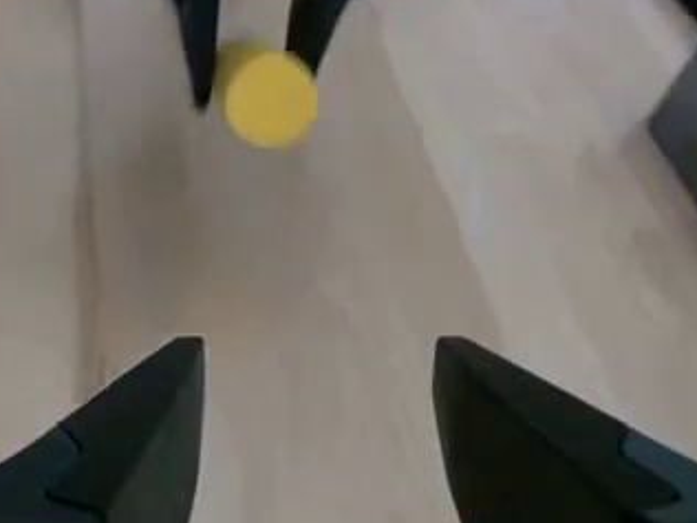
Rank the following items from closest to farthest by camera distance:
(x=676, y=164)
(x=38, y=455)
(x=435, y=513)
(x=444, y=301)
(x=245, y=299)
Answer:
(x=38, y=455) < (x=435, y=513) < (x=245, y=299) < (x=444, y=301) < (x=676, y=164)

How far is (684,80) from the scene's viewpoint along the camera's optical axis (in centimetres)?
47.5

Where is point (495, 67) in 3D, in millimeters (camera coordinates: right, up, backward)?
(96, 130, -490)

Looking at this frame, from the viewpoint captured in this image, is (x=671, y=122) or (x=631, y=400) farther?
(x=671, y=122)

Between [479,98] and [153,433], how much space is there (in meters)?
0.422

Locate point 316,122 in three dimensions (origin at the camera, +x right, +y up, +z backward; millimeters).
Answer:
(-19, 78, -399)

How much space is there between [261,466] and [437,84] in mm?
278

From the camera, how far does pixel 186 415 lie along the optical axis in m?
0.087

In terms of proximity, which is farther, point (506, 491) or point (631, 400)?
point (631, 400)

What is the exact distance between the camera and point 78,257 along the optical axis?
297 mm

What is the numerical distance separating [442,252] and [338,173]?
0.223 ft

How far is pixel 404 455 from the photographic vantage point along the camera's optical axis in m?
0.299

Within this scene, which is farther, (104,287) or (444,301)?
(444,301)

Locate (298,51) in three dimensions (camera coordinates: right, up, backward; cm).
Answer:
(-1.9, 8.0, -27.1)

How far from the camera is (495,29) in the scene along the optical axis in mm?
519

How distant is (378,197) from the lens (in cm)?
38.1

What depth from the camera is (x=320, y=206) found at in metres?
0.364

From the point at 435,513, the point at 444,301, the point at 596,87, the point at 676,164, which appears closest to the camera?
the point at 435,513

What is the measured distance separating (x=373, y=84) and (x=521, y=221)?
0.119 metres

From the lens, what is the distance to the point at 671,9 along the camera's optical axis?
0.625 m

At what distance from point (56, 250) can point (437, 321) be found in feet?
0.583

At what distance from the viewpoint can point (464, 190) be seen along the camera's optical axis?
1.336 ft

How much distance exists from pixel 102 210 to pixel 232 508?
144 mm
